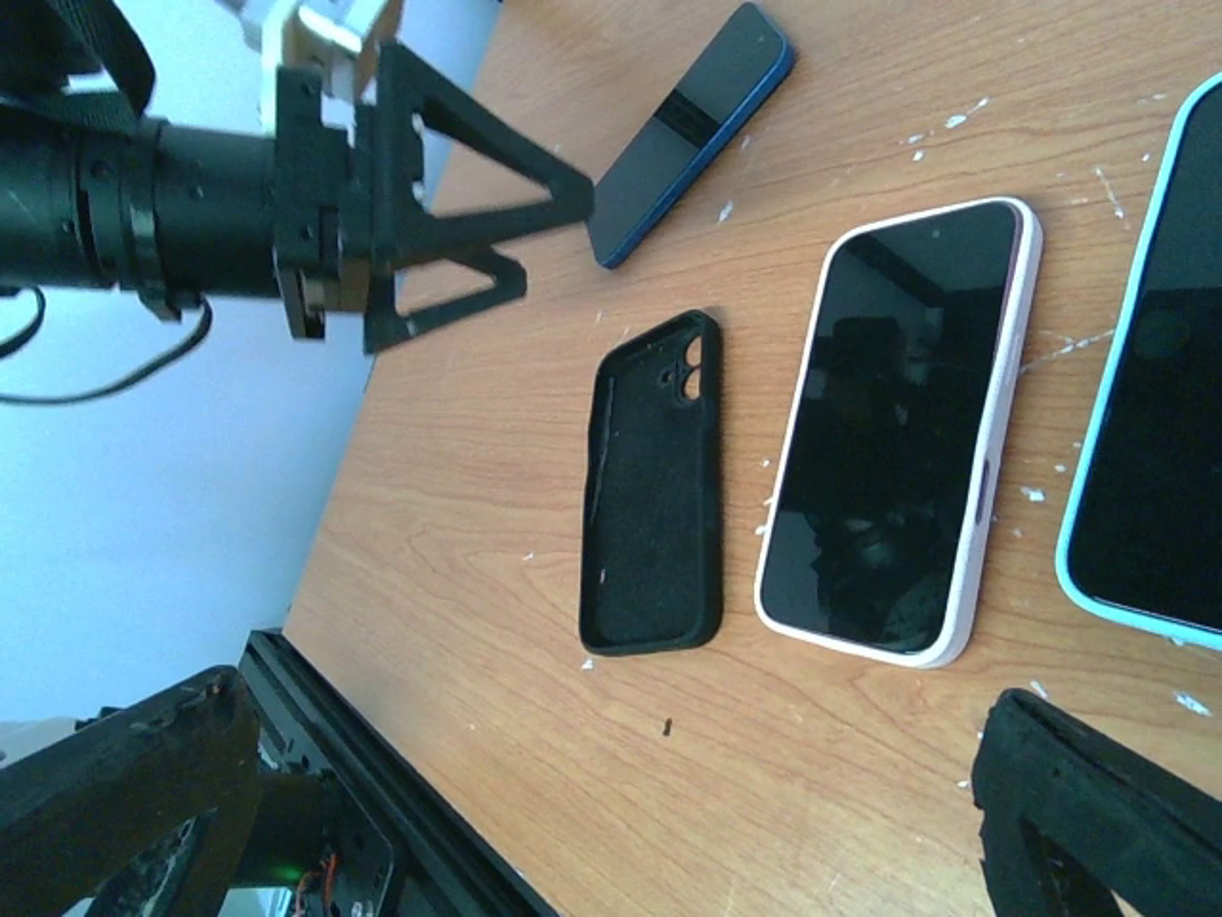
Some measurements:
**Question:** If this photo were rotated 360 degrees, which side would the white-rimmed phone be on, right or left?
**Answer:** Right

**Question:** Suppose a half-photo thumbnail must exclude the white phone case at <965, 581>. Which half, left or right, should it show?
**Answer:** Left

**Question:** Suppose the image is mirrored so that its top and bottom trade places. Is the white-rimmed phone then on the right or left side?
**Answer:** Right

